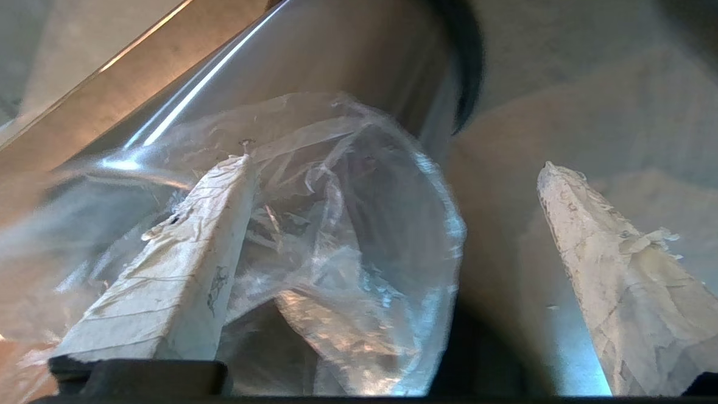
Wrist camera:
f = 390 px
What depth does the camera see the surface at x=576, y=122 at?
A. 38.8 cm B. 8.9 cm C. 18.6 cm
A.
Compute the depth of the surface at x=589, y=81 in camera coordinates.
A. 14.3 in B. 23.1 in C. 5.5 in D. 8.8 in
A.
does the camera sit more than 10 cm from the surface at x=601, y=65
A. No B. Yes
B.
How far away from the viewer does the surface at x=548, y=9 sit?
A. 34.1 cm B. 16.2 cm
A.
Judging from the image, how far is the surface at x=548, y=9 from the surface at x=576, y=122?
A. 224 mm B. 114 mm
B.
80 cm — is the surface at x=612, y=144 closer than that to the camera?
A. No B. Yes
B.
